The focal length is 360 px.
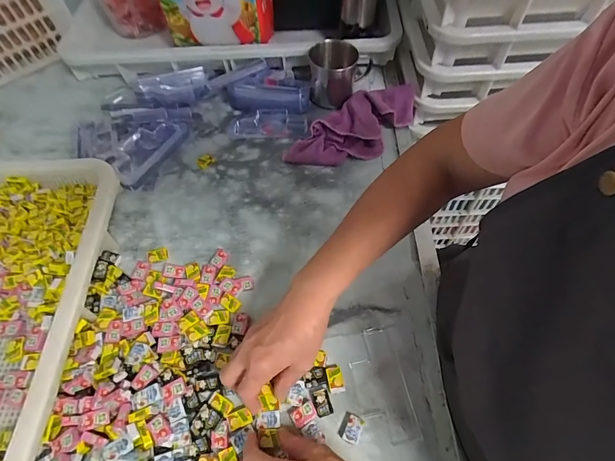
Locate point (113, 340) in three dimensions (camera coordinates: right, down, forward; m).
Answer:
(-0.232, 0.132, 0.428)

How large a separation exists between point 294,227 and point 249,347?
0.207 meters

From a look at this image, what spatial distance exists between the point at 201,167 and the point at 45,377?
1.134 ft

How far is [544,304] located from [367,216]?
16.9cm

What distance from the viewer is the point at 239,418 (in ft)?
1.260

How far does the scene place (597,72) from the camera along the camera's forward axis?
0.750ft

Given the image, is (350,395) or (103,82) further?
(103,82)

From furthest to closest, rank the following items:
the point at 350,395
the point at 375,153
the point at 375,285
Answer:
the point at 375,153 → the point at 375,285 → the point at 350,395

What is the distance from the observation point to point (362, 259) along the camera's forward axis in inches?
14.27

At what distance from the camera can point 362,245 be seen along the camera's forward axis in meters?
0.361

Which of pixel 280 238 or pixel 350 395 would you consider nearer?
pixel 350 395

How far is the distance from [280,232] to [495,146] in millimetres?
301

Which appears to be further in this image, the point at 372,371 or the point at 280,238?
the point at 280,238

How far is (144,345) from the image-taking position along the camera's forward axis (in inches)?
16.33

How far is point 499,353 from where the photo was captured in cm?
26.3

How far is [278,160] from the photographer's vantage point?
0.578 metres

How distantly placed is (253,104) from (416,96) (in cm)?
28.2

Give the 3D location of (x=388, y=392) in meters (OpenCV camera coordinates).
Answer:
(0.091, 0.182, 0.401)

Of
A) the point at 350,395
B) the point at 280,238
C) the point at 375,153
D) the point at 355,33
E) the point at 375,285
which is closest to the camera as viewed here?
the point at 350,395

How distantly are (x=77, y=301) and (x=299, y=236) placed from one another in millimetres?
286

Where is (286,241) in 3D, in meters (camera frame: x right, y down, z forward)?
(-0.030, 0.015, 0.508)

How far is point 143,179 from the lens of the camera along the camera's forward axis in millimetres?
571

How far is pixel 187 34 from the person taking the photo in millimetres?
707
